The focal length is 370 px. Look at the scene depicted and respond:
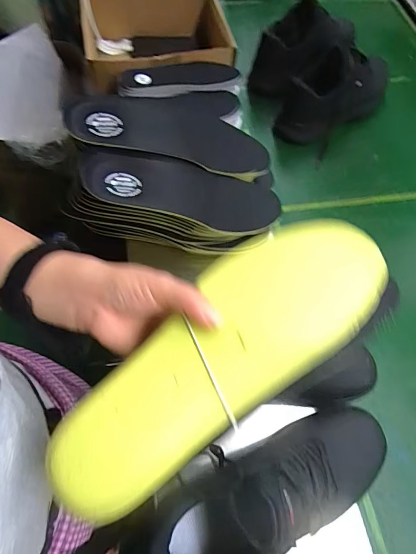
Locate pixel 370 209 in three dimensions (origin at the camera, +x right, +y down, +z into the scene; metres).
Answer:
(0.299, -0.125, 0.681)

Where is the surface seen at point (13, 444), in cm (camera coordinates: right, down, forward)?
(-13.9, 11.9, 26.7)

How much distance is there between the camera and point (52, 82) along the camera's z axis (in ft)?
3.68

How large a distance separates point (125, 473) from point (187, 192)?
353mm

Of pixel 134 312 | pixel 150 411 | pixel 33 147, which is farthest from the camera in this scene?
pixel 33 147

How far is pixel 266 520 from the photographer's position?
0.31 m

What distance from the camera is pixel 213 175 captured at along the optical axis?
0.53 meters

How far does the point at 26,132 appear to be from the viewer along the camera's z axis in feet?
3.51

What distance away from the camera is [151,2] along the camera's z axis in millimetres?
739

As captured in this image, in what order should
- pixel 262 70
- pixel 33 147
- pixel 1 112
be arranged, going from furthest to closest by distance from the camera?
pixel 1 112 > pixel 33 147 > pixel 262 70

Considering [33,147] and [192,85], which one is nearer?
[192,85]

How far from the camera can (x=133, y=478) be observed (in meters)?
0.22

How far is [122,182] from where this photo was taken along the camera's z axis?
1.517 feet

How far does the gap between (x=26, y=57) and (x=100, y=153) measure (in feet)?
2.88

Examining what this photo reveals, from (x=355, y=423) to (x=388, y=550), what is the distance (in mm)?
155

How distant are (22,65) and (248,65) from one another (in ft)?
2.32

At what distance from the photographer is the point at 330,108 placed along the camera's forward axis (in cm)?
68.3

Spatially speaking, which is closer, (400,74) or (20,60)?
(400,74)

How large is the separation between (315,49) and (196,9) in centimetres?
26.5

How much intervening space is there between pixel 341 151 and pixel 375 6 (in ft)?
2.31

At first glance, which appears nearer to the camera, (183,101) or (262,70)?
(183,101)

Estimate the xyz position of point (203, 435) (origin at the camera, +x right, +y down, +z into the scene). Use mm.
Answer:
(-3, 102, 243)

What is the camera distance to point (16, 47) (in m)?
1.05
